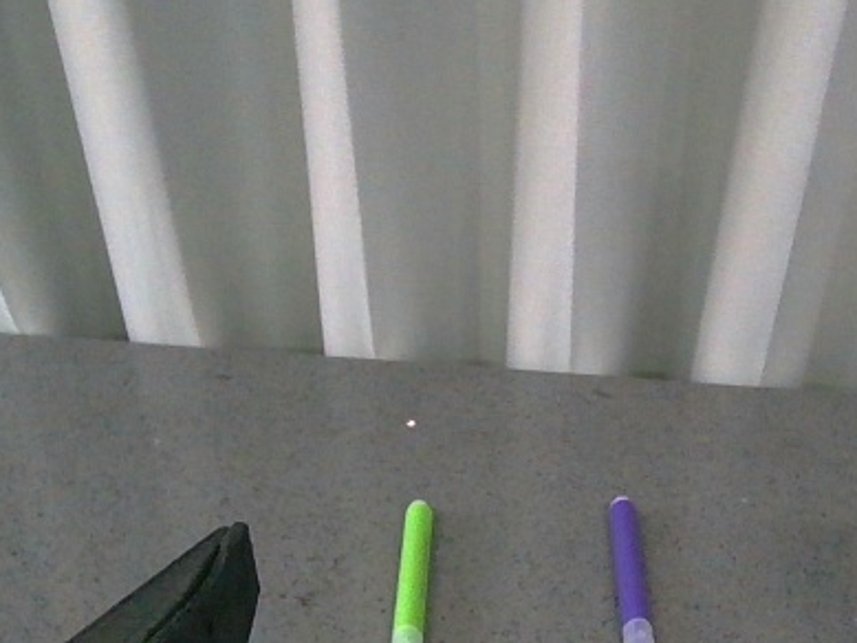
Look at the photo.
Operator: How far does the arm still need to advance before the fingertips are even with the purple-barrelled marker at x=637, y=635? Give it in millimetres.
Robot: 241 millimetres.
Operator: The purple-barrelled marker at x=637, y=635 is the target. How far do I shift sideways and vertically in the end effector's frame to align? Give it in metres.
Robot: Right by 0.050 metres; down by 0.264 metres.
